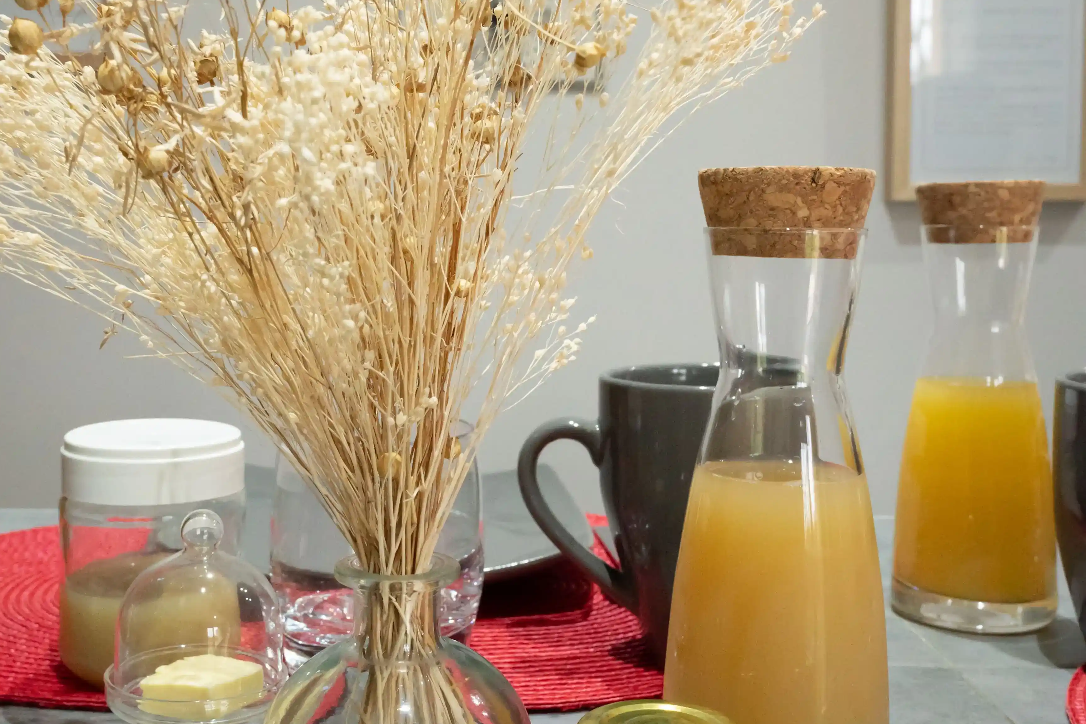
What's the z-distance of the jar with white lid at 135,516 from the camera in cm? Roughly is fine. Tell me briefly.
About 57 cm.

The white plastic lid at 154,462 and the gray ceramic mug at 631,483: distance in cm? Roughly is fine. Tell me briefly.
I'd say 16 cm.

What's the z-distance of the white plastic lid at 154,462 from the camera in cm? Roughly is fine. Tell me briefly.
Around 56 cm.

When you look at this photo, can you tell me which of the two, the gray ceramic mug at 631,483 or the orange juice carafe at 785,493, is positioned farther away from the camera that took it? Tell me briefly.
Farther: the gray ceramic mug

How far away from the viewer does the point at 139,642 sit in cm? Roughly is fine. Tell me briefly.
Somewhere near 52 cm.

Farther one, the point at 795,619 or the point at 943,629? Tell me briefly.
The point at 943,629.

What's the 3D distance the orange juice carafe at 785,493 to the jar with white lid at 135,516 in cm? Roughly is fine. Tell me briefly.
22 cm

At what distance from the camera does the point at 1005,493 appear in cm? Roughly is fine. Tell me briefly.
I'd say 61 cm.

